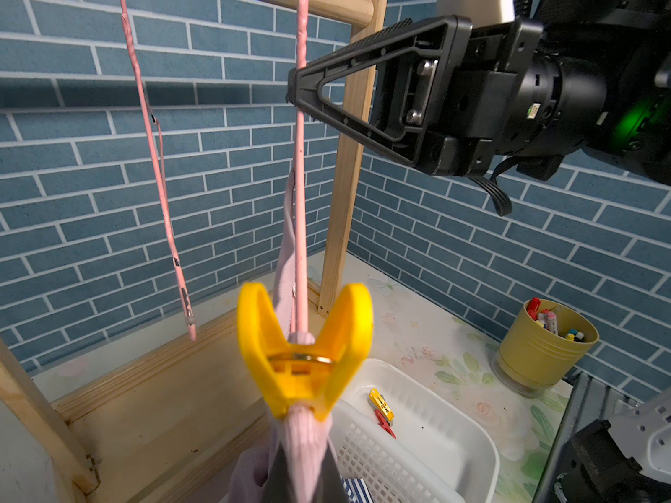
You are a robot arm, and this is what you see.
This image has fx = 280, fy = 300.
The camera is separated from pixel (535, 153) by 8 in.
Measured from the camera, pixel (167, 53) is 19 in away.
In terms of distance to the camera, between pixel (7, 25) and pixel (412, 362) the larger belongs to pixel (412, 362).
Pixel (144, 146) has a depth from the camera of 20 in.
